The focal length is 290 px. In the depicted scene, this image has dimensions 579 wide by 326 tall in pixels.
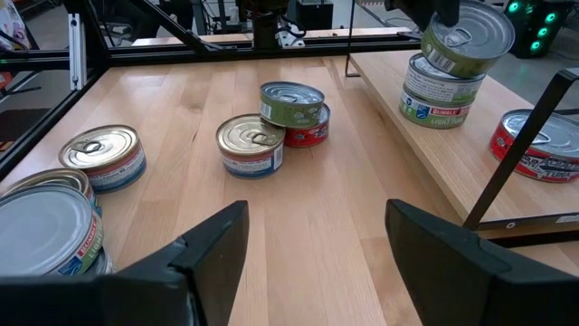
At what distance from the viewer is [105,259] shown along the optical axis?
246 mm

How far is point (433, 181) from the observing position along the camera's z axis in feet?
1.170

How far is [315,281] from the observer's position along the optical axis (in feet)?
0.859

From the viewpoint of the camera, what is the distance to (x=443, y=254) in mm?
73

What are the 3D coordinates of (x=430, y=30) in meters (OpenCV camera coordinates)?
(0.158, -0.145, 0.323)

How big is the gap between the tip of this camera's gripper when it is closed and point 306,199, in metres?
0.229

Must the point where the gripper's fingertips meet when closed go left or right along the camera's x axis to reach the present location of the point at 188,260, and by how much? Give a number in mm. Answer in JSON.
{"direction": "left", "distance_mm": 32}

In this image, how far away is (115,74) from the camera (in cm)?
61.9

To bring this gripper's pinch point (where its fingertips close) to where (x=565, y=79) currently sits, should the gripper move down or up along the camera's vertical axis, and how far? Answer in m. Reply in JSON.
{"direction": "up", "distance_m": 0.065}

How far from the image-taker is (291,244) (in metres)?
0.292

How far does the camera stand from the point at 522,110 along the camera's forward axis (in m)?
0.328

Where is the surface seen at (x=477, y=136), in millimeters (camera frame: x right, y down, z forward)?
(228, -31, 350)

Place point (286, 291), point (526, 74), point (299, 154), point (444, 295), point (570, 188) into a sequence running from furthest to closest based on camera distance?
point (526, 74) → point (299, 154) → point (570, 188) → point (286, 291) → point (444, 295)

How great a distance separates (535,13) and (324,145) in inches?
143.60

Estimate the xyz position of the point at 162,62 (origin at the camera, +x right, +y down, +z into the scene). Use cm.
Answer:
(-27.8, -22.2, 65.7)

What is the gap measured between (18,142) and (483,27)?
24.33 inches

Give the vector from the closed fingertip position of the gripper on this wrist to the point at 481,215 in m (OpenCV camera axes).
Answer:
(0.154, 0.027, 0.137)

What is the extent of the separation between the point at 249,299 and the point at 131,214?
0.548ft

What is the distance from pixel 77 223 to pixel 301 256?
0.190 meters

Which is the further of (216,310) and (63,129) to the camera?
(63,129)

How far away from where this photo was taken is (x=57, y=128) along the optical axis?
0.461m

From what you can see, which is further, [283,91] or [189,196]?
[283,91]

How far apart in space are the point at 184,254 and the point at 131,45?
77.1cm

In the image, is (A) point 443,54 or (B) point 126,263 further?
(A) point 443,54

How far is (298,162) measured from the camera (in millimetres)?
387

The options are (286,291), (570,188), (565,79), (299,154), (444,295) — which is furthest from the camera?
(299,154)

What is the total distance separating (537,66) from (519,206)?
344.7 centimetres
